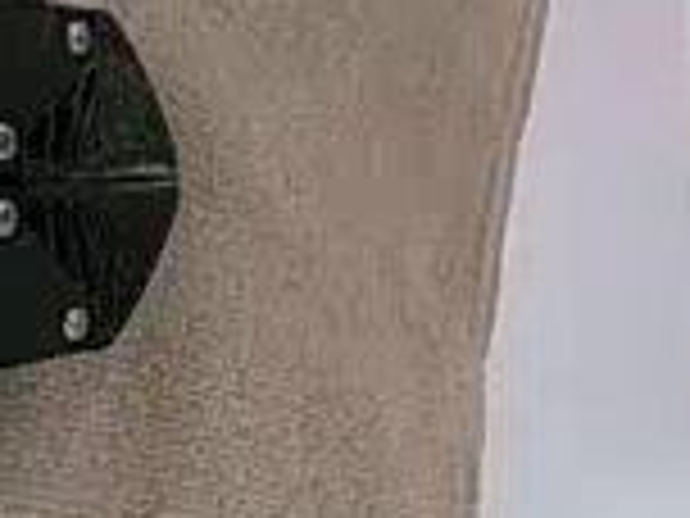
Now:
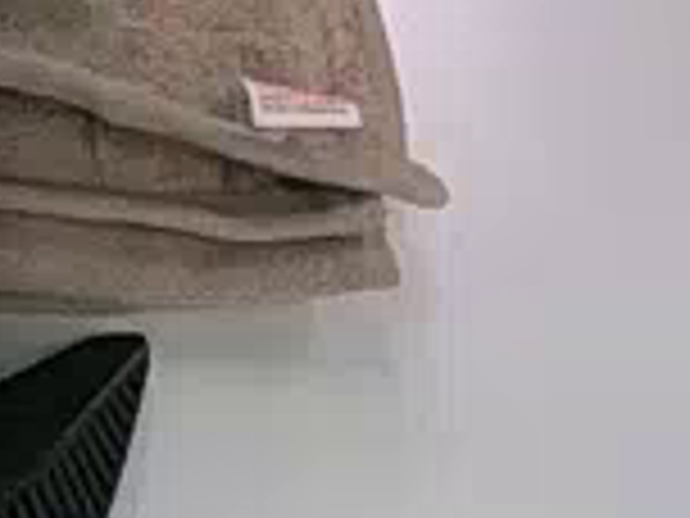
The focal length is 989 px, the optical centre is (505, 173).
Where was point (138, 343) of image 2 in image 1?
out of view
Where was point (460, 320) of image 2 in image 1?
out of view
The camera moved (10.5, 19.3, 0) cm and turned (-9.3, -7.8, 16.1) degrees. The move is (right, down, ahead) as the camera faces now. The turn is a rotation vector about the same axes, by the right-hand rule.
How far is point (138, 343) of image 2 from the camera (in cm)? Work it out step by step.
In image 1: out of view, so can't triangulate
Depth ≈ 18.3 cm
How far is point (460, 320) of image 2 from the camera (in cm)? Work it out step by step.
In image 1: out of view, so can't triangulate
Depth ≈ 25.5 cm
